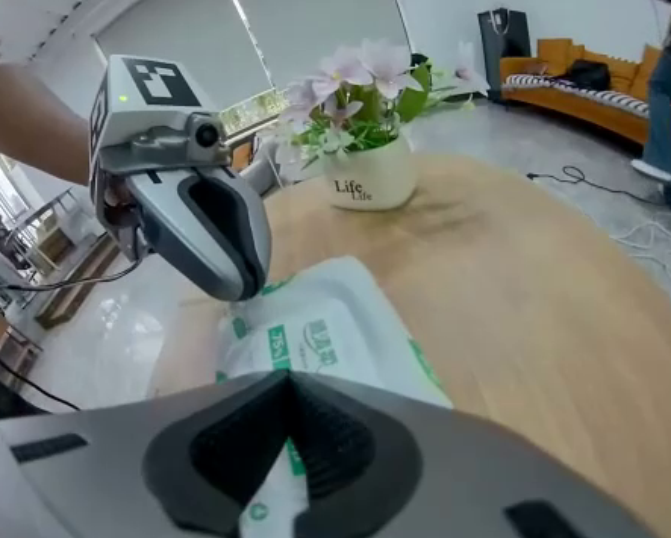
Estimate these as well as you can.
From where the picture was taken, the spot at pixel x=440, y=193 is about 29.6 centimetres away.
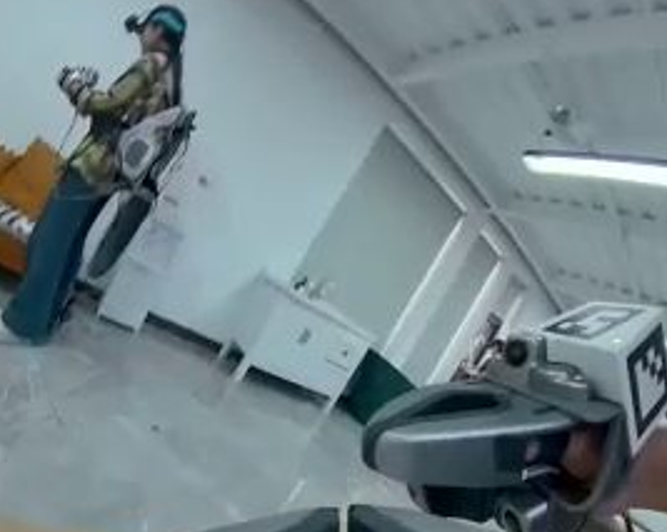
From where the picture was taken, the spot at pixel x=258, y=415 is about 222.9 centimetres away.
